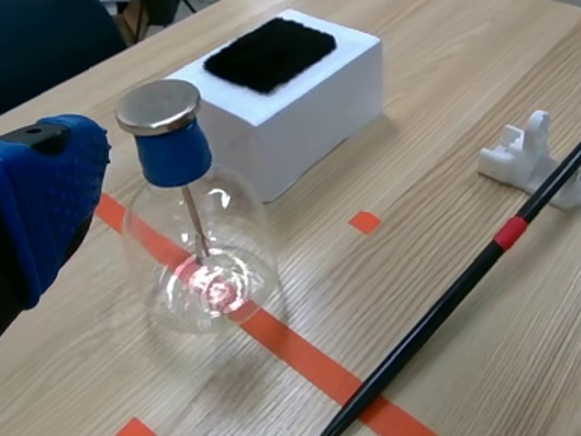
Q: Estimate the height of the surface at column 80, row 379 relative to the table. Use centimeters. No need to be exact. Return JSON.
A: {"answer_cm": 0}
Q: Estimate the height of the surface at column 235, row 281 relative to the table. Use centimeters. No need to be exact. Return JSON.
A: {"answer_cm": 4}
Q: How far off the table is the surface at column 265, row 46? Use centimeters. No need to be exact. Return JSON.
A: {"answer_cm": 9}
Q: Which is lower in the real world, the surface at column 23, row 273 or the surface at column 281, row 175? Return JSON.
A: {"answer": "surface at column 281, row 175"}
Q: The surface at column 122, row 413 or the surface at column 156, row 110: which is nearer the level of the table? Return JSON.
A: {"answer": "surface at column 122, row 413"}
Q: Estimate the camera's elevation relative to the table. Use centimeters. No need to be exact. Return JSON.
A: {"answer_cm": 33}
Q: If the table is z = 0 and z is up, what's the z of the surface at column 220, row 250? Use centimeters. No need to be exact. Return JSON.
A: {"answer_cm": 7}
